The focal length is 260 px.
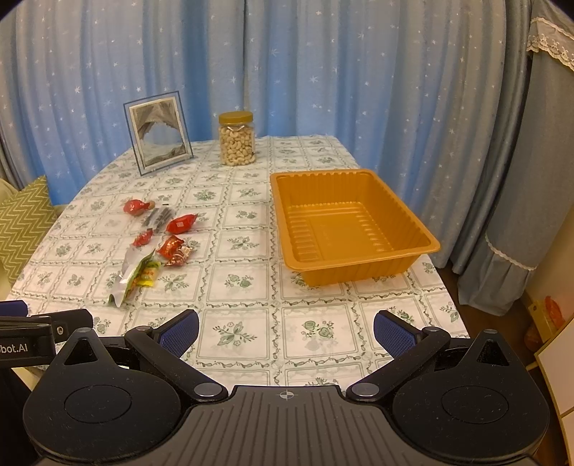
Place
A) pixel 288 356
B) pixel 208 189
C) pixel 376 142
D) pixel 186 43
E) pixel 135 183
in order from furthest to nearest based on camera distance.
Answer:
pixel 376 142 > pixel 186 43 > pixel 135 183 > pixel 208 189 > pixel 288 356

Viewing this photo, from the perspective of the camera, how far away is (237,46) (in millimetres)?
702

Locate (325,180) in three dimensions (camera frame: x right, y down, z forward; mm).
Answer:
(78, -134, 513)

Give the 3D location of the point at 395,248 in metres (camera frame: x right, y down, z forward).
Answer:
(0.178, 0.000, 0.413)

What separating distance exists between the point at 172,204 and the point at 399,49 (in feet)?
3.167

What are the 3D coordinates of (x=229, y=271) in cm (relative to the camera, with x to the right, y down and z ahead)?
(-8.3, 3.3, 38.7)

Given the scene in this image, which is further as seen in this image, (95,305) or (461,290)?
(461,290)

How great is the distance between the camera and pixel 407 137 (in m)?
0.913

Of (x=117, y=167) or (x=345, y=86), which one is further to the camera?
(x=345, y=86)

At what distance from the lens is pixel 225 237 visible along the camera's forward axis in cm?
45.1

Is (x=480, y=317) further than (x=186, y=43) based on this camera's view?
Yes

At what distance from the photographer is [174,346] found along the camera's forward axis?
95mm

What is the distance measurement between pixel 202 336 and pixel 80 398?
0.274m

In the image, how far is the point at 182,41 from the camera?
69.4cm

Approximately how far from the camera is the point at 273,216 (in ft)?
1.655

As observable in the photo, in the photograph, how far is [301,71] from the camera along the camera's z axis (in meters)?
0.801

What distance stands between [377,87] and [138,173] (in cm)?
90.9

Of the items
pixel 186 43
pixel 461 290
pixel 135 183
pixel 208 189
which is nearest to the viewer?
pixel 208 189

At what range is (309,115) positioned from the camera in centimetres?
90.0

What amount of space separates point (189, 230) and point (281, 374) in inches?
12.40

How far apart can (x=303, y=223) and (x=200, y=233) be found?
185mm

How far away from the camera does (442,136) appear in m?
1.014

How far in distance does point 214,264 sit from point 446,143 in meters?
1.191
